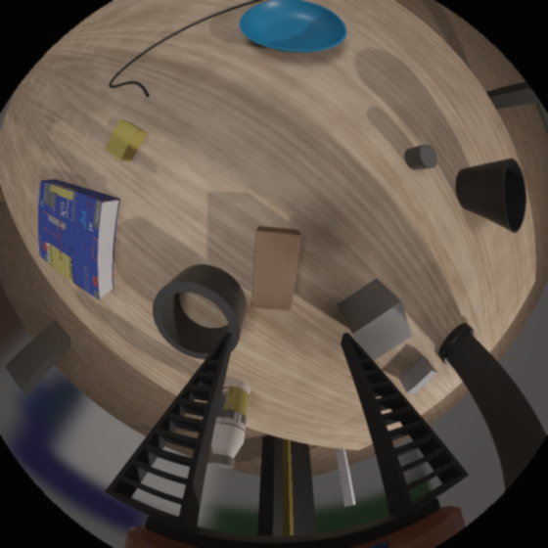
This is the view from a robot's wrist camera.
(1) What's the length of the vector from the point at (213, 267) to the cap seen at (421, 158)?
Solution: roughly 0.247 meters
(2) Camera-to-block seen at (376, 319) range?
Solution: roughly 0.166 meters
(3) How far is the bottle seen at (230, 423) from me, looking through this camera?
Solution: roughly 0.204 meters
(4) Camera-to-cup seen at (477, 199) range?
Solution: roughly 0.129 meters
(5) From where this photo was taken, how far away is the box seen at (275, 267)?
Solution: roughly 0.177 meters
